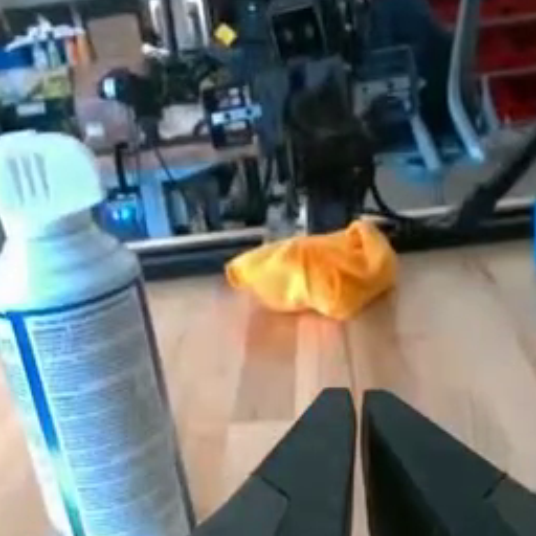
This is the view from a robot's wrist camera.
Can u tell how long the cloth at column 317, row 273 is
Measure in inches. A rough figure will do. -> about 5 inches
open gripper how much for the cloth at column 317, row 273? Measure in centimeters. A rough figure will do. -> about 8 centimeters
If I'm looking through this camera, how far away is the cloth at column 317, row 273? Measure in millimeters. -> about 619 millimeters
